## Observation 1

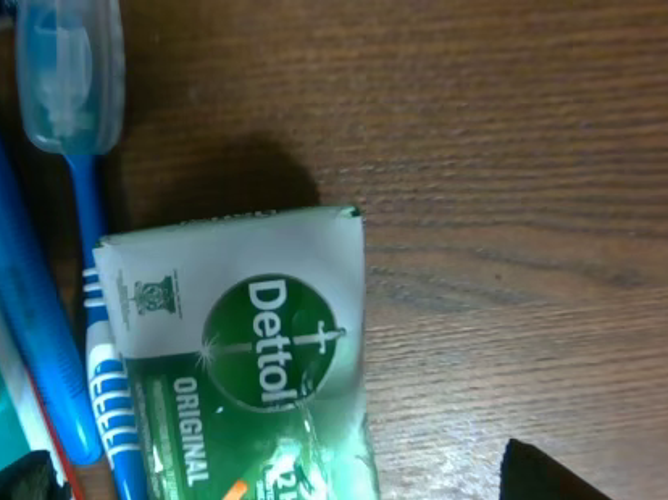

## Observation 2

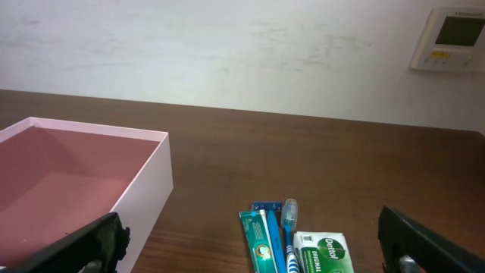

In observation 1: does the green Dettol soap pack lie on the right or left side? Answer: left
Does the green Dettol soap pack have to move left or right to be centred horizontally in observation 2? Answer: left
